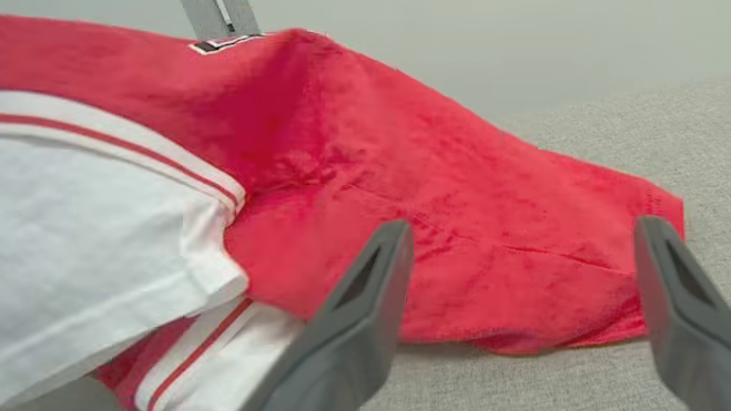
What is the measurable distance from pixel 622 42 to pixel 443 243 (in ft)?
2.072

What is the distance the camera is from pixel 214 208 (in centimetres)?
27.5

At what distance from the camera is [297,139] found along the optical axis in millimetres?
291

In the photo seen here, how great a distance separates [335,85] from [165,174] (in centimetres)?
8.7

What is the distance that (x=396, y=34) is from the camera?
29.39 inches

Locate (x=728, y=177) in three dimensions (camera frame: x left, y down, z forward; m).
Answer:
(-0.216, -0.016, 0.289)

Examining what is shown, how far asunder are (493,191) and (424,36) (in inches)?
21.16

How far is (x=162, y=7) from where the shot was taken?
2.475 ft

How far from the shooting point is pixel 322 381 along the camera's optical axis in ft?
0.253

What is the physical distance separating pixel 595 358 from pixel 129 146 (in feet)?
0.724

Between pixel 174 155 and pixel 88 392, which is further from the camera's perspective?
pixel 88 392

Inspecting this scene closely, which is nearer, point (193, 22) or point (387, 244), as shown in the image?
point (387, 244)

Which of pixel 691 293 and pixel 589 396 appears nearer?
pixel 691 293

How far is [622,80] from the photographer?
0.749 meters

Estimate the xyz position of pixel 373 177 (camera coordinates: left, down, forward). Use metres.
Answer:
(-0.005, -0.013, 0.267)

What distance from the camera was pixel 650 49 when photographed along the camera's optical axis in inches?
28.55

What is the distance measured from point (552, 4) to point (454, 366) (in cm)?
61.8

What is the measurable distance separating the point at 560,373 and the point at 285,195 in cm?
15.7

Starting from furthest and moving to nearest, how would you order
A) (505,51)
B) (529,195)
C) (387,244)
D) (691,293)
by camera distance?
(505,51) > (529,195) > (387,244) > (691,293)

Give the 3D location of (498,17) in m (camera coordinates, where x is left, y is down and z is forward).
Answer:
(-0.179, -0.258, 0.723)

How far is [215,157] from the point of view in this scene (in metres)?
0.289

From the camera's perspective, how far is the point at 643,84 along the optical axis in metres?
0.753

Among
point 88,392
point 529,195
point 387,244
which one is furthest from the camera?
point 88,392
